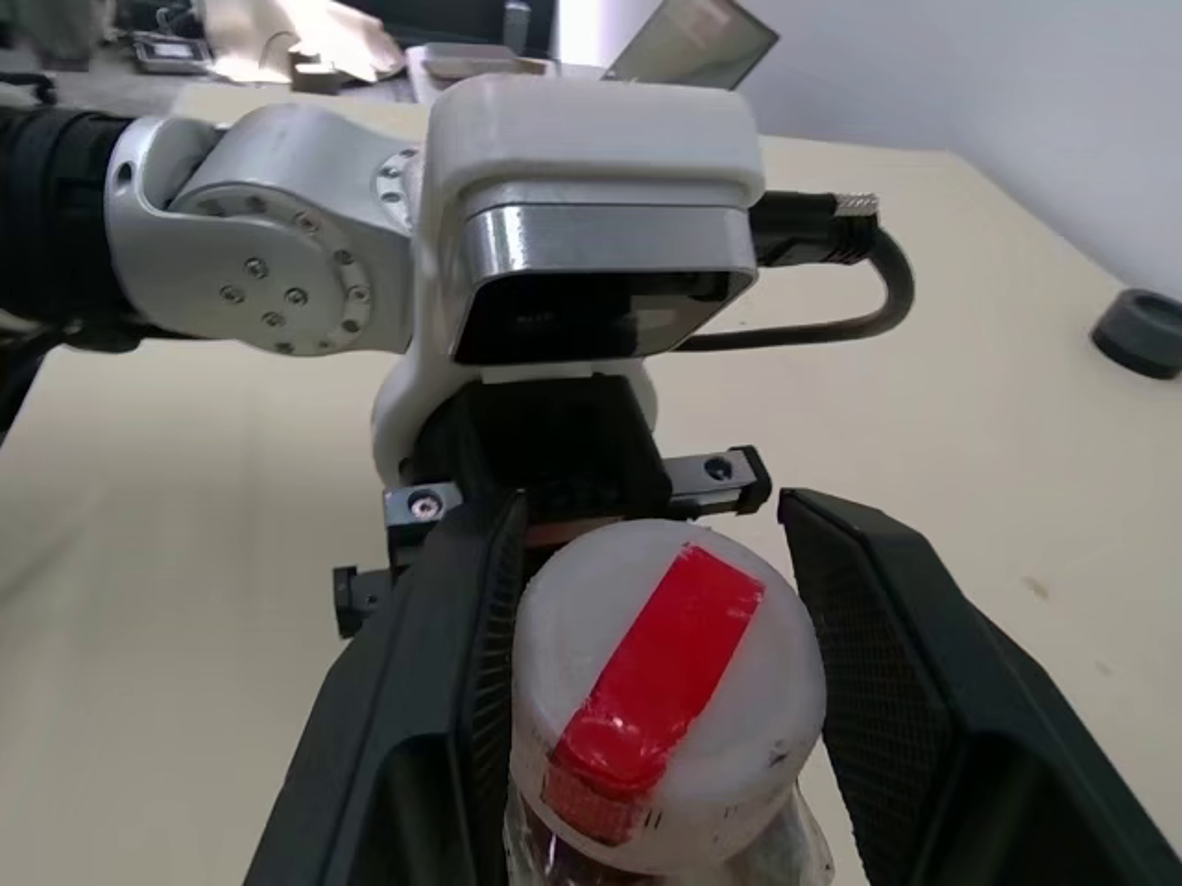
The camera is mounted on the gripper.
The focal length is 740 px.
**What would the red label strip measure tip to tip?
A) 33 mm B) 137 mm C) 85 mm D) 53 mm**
A

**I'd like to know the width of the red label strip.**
10 mm.

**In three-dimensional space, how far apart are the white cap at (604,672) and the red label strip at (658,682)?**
6 mm.

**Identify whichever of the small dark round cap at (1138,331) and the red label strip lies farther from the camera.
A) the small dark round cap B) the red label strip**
A

